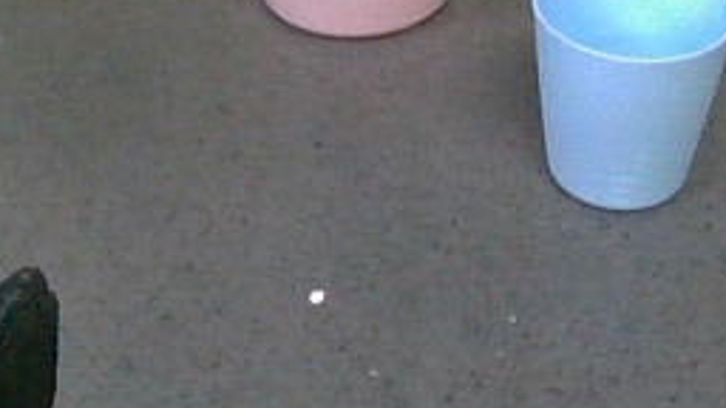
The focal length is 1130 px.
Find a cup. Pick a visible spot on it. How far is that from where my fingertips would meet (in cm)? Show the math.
Where the fingertips would meet: pixel (514, 295), depth ≈ 10.0 cm
Cup: pixel (636, 26), depth ≈ 47.3 cm
Forward = object depth - fingertip depth = 47.3 - 10.0 = 37.3 cm
Right of the fingertips ≈ 8.0 cm
Down from the fingertips ≈ -2.9 cm
Distance = sqrt(forward^2 + right^2 + down^2) = sqrt(37.3^2 + 8.0^2 + (-2.9)^2) = 38.3 cm
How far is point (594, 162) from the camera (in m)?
0.447
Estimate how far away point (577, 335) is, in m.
0.403
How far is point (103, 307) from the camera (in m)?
0.413
